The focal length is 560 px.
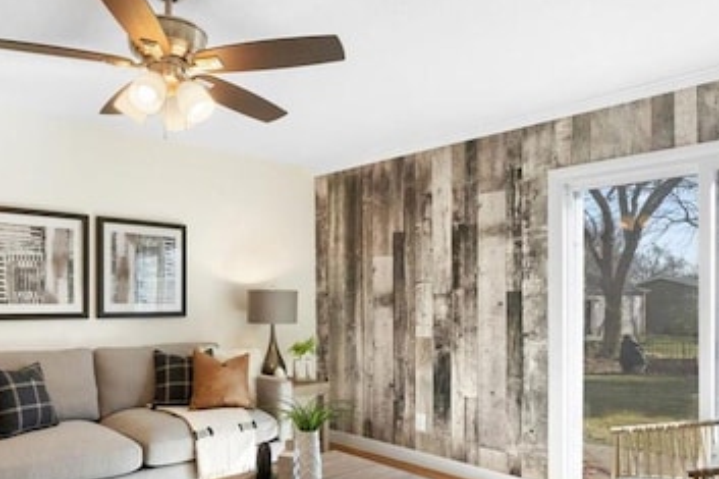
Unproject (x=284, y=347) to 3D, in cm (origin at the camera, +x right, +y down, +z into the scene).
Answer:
(-67, 96, 480)

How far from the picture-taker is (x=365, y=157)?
477 cm

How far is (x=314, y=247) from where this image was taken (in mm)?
5194

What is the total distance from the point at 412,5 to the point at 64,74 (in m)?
1.82

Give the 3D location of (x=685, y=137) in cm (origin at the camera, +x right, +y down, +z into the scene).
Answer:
(169, -51, 334)

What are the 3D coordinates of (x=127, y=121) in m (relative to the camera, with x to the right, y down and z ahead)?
(-1.56, -0.78, 3.67)

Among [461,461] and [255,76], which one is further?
[461,461]

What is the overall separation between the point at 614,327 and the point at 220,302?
273 centimetres

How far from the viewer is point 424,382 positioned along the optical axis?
4287 mm

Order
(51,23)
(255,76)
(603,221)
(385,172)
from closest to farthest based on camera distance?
(51,23) < (255,76) < (603,221) < (385,172)

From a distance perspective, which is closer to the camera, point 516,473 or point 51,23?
point 51,23

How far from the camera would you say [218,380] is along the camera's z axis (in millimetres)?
3511

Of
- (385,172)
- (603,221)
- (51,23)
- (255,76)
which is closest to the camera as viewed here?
(51,23)

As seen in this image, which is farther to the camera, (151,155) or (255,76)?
(151,155)

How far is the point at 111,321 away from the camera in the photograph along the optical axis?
145 inches

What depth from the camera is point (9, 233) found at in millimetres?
3214

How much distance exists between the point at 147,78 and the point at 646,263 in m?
2.92

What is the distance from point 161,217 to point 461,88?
2.23 metres

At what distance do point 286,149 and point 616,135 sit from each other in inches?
89.4

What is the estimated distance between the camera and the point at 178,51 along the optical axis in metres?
2.09

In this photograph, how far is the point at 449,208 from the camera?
4.25 metres

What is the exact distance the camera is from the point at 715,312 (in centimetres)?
322

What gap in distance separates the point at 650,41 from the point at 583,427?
2170 mm
